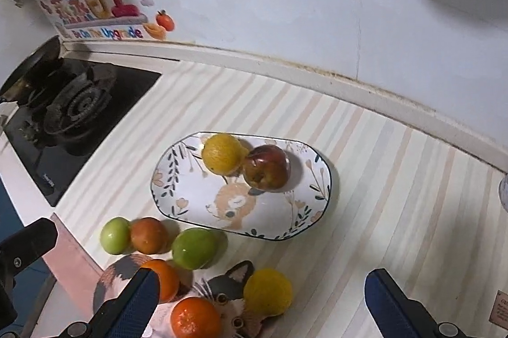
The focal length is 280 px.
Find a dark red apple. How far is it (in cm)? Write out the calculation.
Pixel: (266, 166)
Endpoints: (242, 167), (289, 167)
Size in pixels = 289 - 242 = 47 px
Real size ~ 6.2 cm
Depth = focal length * real size / size in pixels = 280 * 6.2 / 47 = 36.9 cm
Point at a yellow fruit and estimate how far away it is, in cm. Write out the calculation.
Pixel: (223, 154)
Endpoints: (207, 139), (237, 169)
Size in pixels = sqrt((237 - 207)**2 + (169 - 139)**2) = 42 px
Real size ~ 6.2 cm
Depth = focal length * real size / size in pixels = 280 * 6.2 / 42 = 41.3 cm
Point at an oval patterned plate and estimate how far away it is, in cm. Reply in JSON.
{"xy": [186, 192], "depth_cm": 43.4}
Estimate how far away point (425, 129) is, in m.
0.413
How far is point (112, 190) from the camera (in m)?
0.476
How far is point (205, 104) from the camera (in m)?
0.529
